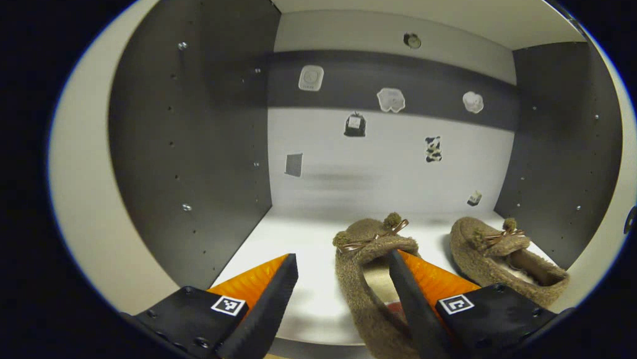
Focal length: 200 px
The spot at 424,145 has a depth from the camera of 12 in.
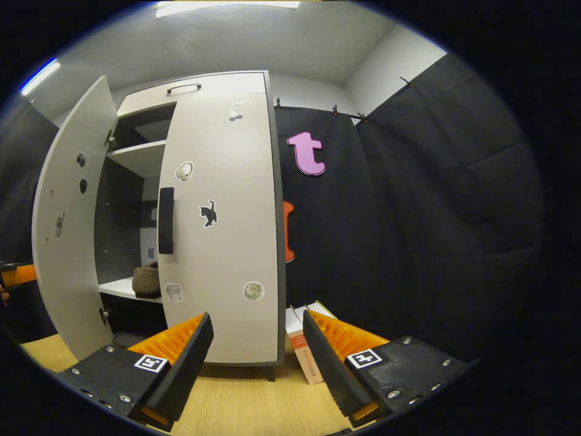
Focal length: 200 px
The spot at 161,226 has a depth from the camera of 12 in.
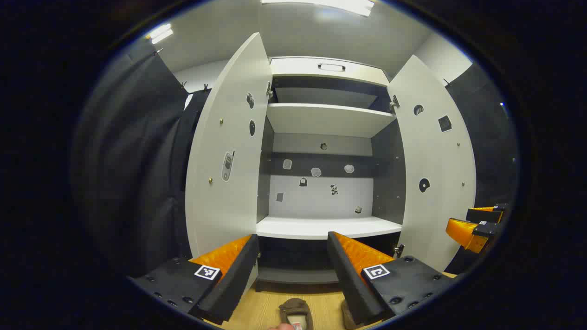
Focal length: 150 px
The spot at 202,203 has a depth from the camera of 6 in.
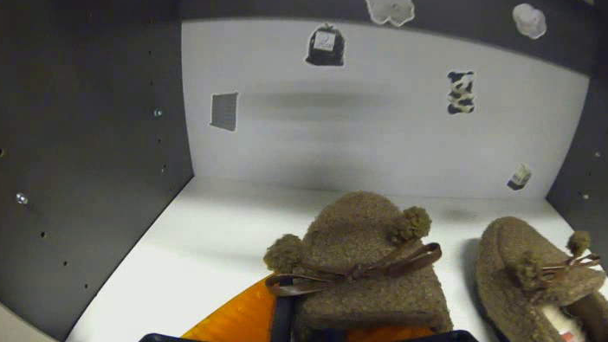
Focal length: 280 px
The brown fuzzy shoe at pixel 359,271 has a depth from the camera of 4 in.
